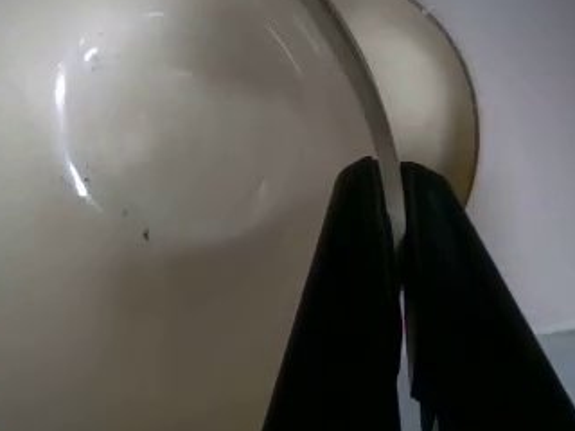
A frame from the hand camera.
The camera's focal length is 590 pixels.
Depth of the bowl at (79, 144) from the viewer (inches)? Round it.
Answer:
I'd say 8 in.
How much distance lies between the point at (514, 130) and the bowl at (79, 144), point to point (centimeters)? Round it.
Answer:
I get 15 cm.
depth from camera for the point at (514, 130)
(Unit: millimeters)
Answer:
Approximately 213 mm.
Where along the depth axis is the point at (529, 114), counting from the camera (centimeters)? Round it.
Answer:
The camera is 21 cm from the point at (529, 114).
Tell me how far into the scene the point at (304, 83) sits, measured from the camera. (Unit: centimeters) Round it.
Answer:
The camera is 16 cm from the point at (304, 83).
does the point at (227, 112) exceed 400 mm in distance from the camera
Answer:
nope
